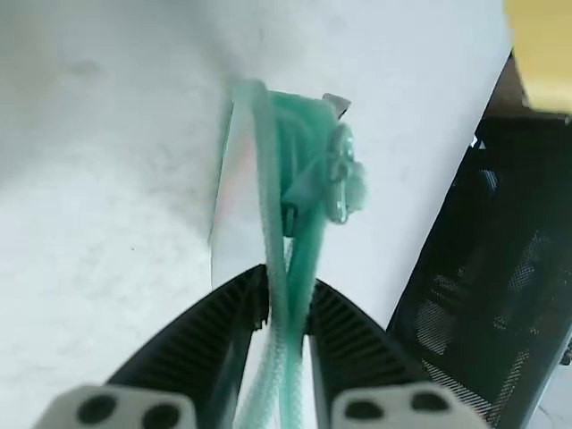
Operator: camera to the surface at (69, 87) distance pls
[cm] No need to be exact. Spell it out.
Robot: Twenty centimetres.
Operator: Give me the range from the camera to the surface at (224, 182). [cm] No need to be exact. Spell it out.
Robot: Twenty-six centimetres.
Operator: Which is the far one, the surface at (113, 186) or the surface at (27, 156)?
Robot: The surface at (113, 186).
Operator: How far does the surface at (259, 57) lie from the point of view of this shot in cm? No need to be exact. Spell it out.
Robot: Twenty-six centimetres.
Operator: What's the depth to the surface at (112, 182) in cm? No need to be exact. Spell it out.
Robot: Twenty-three centimetres.
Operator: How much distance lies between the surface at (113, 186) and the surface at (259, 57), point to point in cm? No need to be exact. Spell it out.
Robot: Twelve centimetres.
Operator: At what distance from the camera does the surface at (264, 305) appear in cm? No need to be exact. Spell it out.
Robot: Thirteen centimetres.
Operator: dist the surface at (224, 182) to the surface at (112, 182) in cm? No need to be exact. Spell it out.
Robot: Seven centimetres.
